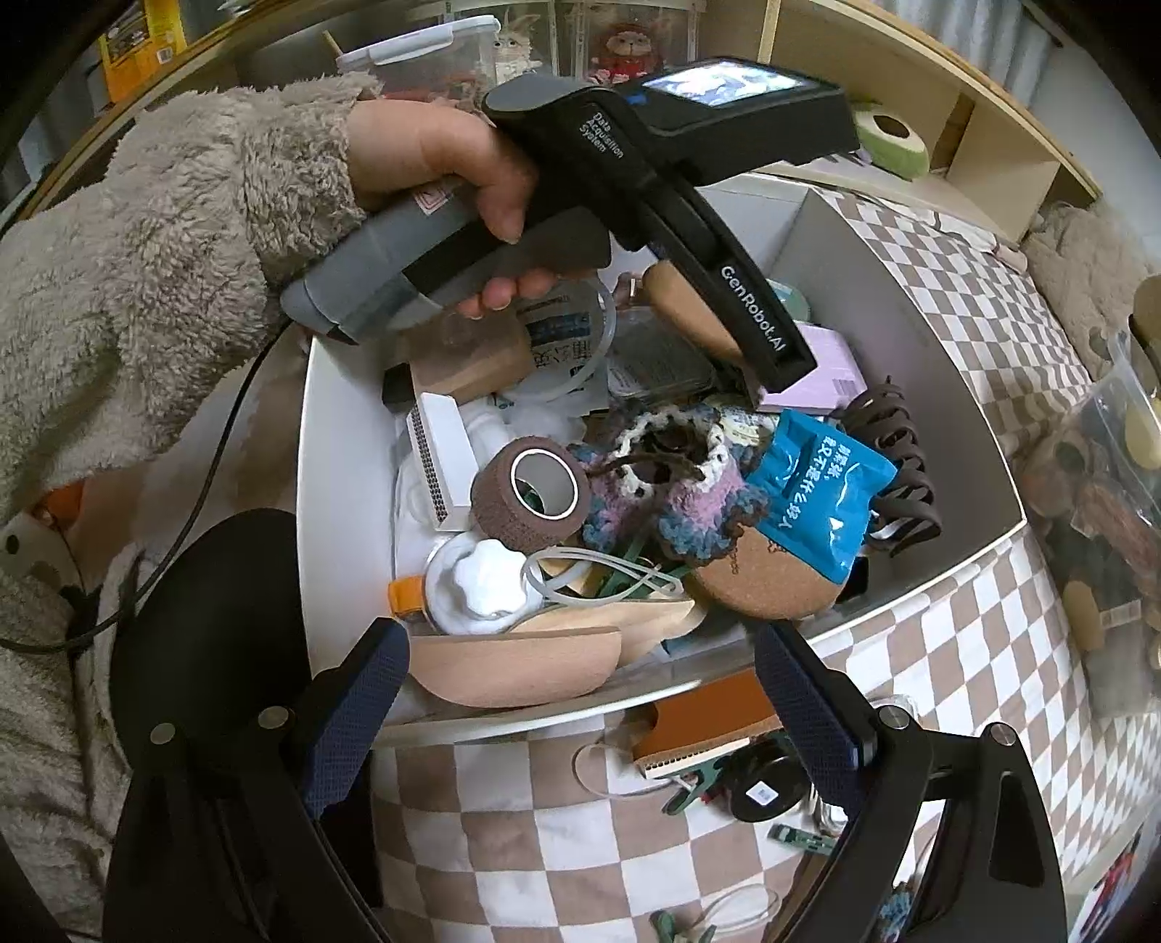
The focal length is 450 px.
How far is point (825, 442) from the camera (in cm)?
18.7
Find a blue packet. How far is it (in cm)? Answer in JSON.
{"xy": [820, 479], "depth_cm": 18.2}
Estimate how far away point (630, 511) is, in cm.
18.2
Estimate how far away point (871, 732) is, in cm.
6.1
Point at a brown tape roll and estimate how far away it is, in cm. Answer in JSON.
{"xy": [530, 499], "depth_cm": 16.6}
